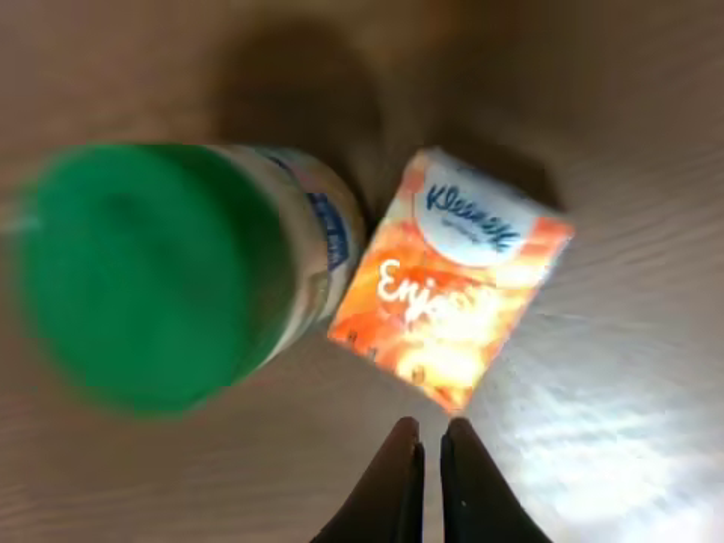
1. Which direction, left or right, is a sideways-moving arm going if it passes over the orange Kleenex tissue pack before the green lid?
left
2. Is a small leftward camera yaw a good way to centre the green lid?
yes
